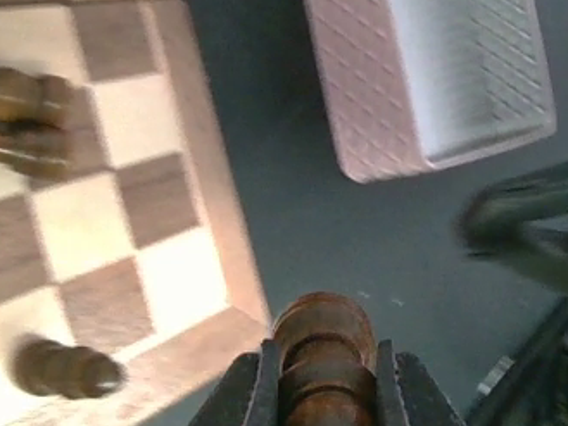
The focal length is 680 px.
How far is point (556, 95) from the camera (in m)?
0.614
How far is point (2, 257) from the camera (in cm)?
20.1
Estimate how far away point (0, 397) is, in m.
0.195
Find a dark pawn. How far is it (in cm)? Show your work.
Pixel: (75, 373)
Edge pixels: (67, 397), (72, 347)
Size in pixels = √((72 - 67)² + (397 - 347)²) = 50 px
Actual size ≈ 1.3 cm
Distance from the camera = focal length · actual size / size in pixels = 680 · 1.3 / 50 = 17.7 cm
